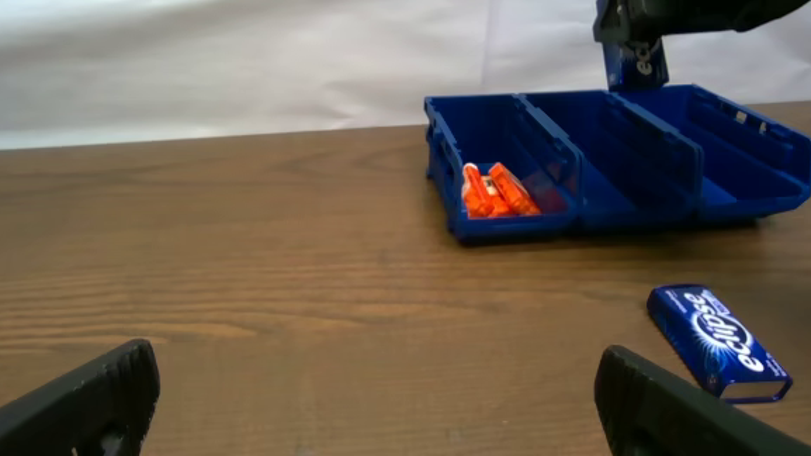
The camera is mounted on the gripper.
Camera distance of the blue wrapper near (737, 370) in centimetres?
Around 25.5 centimeters.
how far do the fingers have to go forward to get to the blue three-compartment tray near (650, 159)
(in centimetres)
Around 33.2 centimeters.
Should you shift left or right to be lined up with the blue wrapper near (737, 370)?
Right.
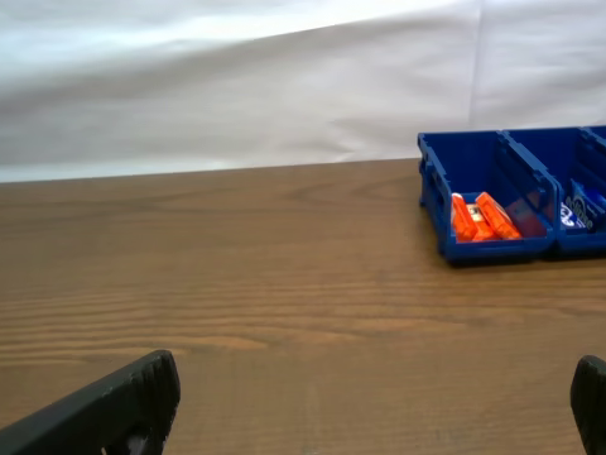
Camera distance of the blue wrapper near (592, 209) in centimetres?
Around 41.1 centimeters.
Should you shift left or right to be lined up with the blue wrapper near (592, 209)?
Right.
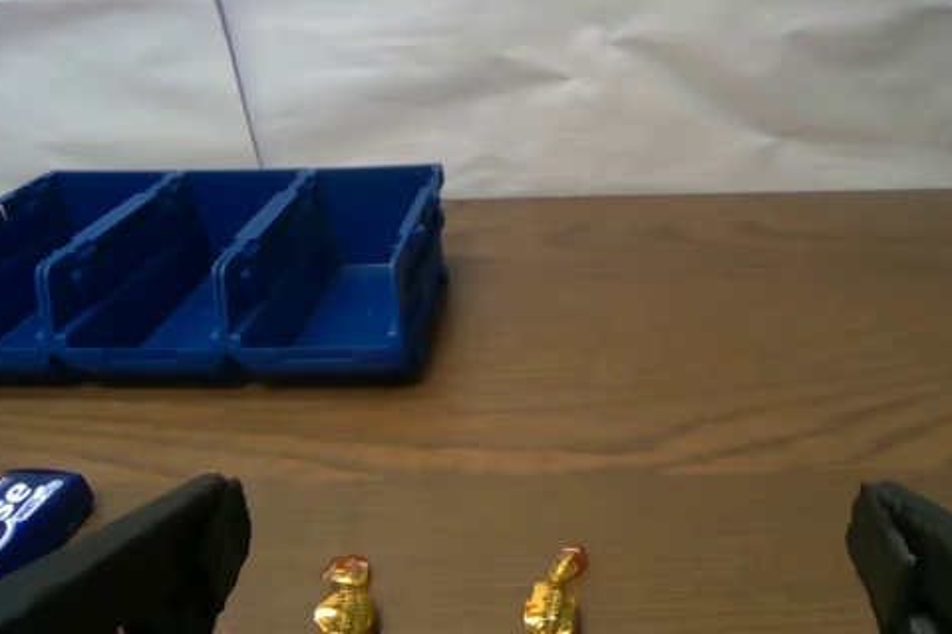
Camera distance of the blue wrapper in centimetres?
Around 27.6 centimeters.
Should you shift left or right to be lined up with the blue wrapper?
Left.
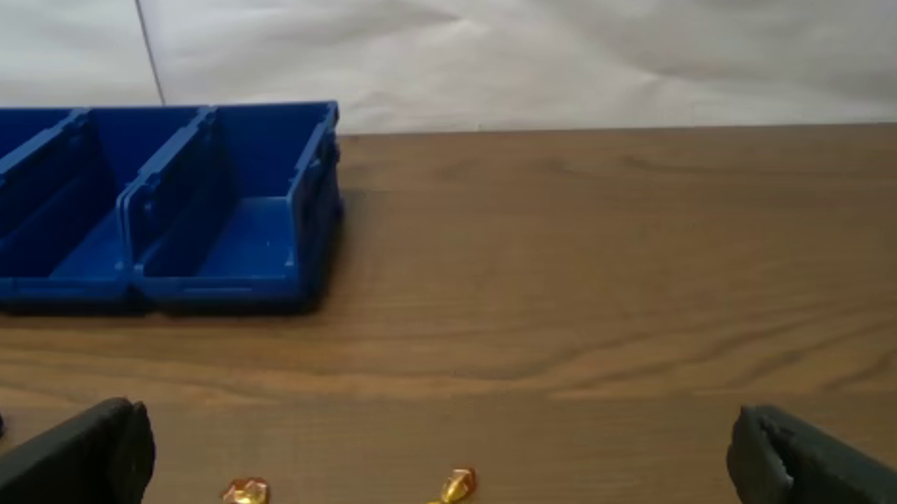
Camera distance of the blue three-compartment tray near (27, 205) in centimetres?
Around 40.4 centimeters.
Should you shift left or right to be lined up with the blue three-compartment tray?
Left.
